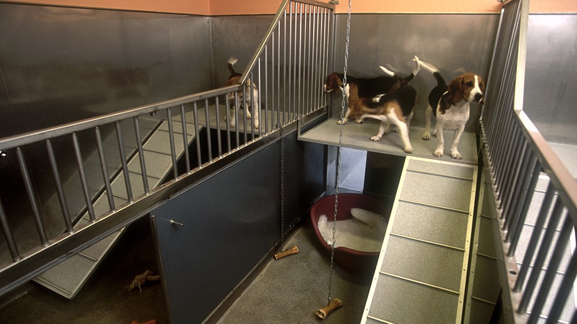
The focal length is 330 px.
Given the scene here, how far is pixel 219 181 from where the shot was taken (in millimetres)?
1821

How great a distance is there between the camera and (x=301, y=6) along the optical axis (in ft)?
7.83

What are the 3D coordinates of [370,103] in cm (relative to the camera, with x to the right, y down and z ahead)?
(56, -40, 229)

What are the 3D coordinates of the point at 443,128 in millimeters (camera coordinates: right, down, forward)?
(966, -211, 2088)

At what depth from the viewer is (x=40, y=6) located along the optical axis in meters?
1.99

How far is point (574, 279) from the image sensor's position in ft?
2.13

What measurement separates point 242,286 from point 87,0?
2.19 m

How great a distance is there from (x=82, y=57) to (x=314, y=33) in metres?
1.66

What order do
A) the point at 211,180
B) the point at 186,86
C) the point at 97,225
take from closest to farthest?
the point at 97,225
the point at 211,180
the point at 186,86

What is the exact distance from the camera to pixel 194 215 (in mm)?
1696

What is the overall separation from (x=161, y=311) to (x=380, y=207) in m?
1.94

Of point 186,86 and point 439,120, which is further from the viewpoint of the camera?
point 186,86

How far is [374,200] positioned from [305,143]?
88 centimetres

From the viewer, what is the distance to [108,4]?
2.39 meters

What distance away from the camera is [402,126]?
7.32 feet

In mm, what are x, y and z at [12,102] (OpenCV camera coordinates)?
(-1586, -343, 1923)

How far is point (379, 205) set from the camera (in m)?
3.02

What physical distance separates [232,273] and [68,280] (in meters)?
1.07

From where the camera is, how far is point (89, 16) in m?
2.25

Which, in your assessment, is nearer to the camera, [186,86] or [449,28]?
[449,28]

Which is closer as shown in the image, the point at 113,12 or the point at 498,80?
the point at 498,80

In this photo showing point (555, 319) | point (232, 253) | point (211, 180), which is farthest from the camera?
point (232, 253)

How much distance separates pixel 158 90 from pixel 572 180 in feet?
9.39
